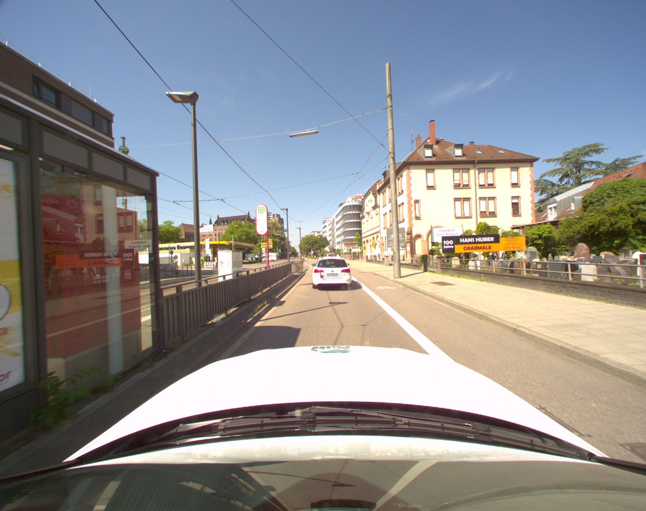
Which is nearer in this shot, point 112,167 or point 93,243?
point 93,243

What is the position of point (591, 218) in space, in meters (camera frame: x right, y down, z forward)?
(15.41, -2.04, 14.11)

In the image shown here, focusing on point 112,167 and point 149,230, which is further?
point 149,230

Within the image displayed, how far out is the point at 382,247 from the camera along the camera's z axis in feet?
130

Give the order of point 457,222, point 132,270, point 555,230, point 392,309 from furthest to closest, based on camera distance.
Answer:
1. point 457,222
2. point 555,230
3. point 392,309
4. point 132,270

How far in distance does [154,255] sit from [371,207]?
43.9 meters

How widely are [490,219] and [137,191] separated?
1302 inches

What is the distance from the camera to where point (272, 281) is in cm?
1082

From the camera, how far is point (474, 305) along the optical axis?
630cm

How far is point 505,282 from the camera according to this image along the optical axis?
901 cm

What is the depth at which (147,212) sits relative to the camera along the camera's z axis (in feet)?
11.1

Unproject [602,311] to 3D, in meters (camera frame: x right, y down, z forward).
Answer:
(5.71, 1.18, 5.03)

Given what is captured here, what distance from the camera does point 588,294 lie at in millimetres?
6136

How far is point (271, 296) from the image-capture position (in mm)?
8093

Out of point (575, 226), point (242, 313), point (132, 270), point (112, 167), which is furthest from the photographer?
point (575, 226)

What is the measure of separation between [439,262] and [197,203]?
45.1ft

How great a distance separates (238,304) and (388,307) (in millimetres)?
4107

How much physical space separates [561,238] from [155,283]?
22326 mm

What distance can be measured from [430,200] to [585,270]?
800 inches

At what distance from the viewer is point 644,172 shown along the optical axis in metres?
27.6

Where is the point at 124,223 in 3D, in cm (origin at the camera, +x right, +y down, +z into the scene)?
(-250, -37, 297)

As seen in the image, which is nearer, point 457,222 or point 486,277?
point 486,277

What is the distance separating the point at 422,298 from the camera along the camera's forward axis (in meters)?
8.00
